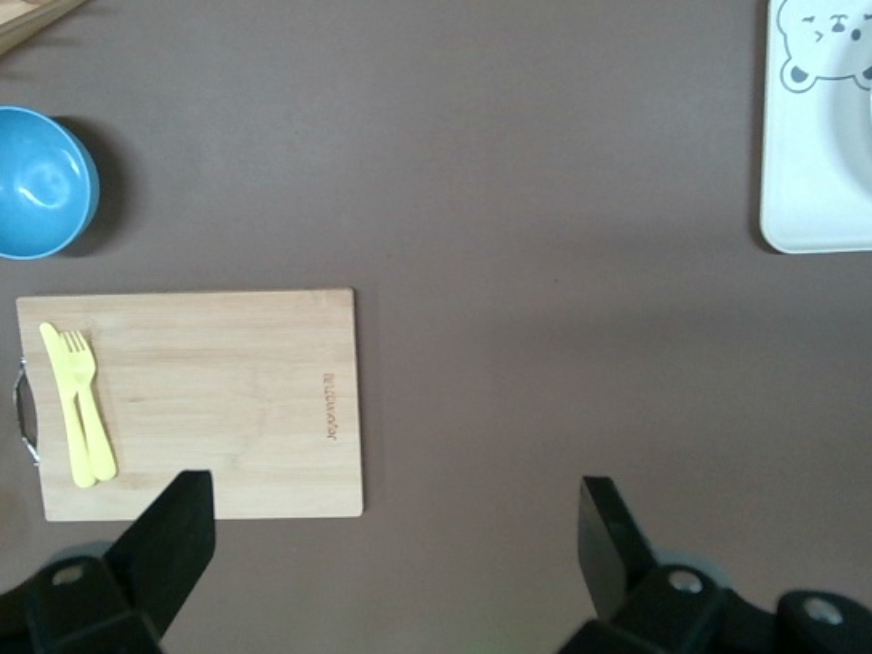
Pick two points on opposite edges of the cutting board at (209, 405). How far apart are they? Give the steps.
Physical size ≈ 32.4 cm
Edges: (35, 410), (357, 402)
Apparent size = √((357 − 35)² + (410 − 402)²) = 322 px
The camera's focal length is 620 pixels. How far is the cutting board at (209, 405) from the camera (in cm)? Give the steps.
Depth = focal length × physical size / apparent size = 620 × 32.4 / 322 = 62.4 cm
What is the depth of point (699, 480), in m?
0.651
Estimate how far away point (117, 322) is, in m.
0.605
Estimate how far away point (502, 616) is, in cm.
67.1
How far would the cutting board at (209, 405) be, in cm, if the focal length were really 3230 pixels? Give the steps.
Depth = focal length × physical size / apparent size = 3230 × 32.4 / 322 = 325.0 cm
